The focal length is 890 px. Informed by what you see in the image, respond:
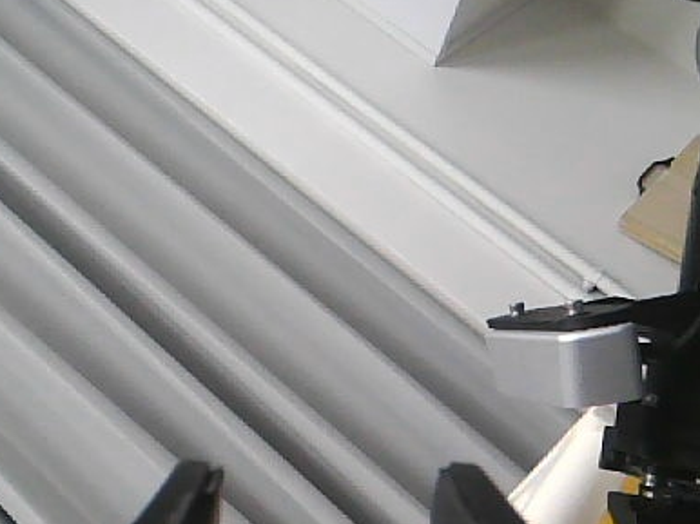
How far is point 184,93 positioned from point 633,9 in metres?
0.73

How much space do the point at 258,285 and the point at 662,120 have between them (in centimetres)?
71.3

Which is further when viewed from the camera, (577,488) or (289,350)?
(289,350)

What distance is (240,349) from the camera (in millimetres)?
1061

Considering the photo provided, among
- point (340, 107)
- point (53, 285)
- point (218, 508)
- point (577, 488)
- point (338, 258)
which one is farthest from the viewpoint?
point (340, 107)

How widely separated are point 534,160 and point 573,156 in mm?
64

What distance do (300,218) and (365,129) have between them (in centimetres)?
18.8

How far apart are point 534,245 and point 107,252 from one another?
1.904 feet

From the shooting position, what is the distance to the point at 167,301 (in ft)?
3.53

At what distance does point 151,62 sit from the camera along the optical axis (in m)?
1.33

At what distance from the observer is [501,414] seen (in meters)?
1.12

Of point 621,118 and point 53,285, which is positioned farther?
point 621,118

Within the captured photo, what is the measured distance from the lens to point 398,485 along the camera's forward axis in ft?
3.30

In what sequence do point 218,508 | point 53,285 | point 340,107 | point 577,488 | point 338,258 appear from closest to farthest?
point 218,508 < point 577,488 < point 53,285 < point 338,258 < point 340,107

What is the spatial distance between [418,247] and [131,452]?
1.617ft

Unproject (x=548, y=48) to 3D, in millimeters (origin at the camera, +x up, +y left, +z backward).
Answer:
(349, -323, -1477)

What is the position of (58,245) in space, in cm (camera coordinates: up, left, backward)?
(2.1, 36.7, -111.9)

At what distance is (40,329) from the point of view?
102.5cm

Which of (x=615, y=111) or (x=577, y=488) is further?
(x=615, y=111)

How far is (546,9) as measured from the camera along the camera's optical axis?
1.52m

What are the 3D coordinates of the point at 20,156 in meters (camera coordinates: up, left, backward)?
(0.139, 0.435, -1.174)

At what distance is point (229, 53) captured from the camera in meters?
1.37

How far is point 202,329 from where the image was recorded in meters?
1.06
